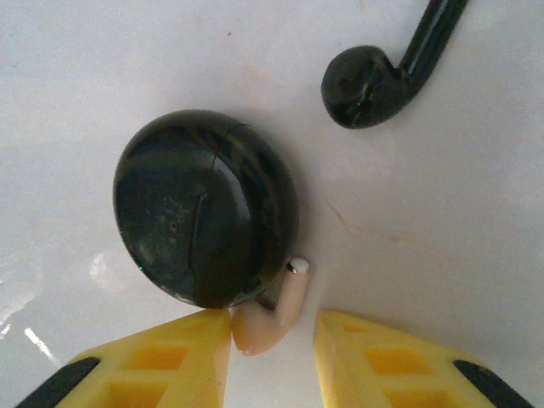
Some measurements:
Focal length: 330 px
**Question:** Which way should I slide the picture under the crop box to centre the black earbud near (370,81), left or right?
**Answer:** left

**Question:** Looking at a transparency of this image from the side where it reads correctly, is the black earbud near (370,81) to the right or left?
**Answer:** right

